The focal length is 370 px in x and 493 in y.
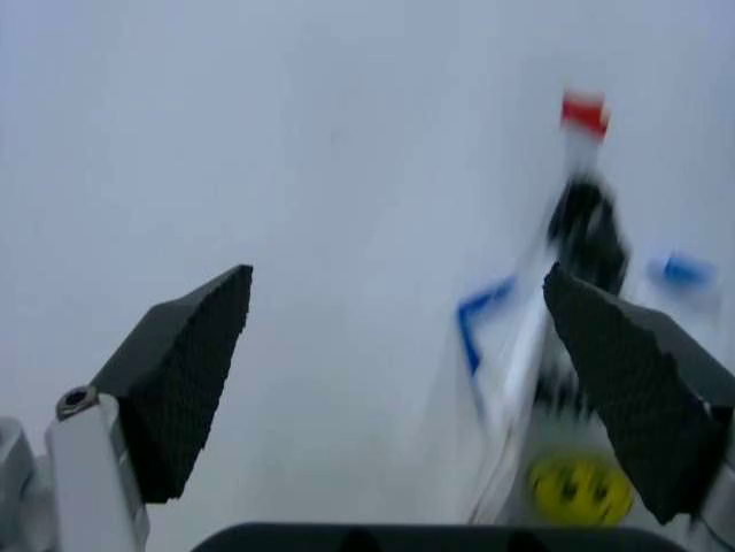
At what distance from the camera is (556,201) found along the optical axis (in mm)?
422

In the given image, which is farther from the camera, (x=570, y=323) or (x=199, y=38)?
(x=199, y=38)

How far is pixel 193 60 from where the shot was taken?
1.206 feet

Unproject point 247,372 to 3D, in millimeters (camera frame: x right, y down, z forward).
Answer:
(-125, 74, 395)

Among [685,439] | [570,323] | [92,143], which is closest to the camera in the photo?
[685,439]

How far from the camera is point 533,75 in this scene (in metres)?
0.410

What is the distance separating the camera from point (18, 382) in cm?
37.0

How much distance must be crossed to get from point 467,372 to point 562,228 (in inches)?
6.03

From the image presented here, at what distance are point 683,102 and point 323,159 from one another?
42.3 cm

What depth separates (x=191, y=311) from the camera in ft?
0.299

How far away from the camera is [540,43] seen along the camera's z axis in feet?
1.341

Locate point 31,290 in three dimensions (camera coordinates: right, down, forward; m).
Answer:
(-0.330, 0.009, 0.366)

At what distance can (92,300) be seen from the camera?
14.68 inches

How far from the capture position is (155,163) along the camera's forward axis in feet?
1.215

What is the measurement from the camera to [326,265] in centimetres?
39.7

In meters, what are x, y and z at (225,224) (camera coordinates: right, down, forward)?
(-0.143, -0.041, 0.382)

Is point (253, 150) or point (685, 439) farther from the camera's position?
point (253, 150)

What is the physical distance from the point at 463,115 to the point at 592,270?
18.3 centimetres

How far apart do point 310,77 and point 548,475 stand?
0.406m

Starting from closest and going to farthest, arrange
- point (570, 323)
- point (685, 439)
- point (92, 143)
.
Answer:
point (685, 439) → point (570, 323) → point (92, 143)

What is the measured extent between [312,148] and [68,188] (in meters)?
0.241

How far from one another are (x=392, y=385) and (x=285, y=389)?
11.6 cm
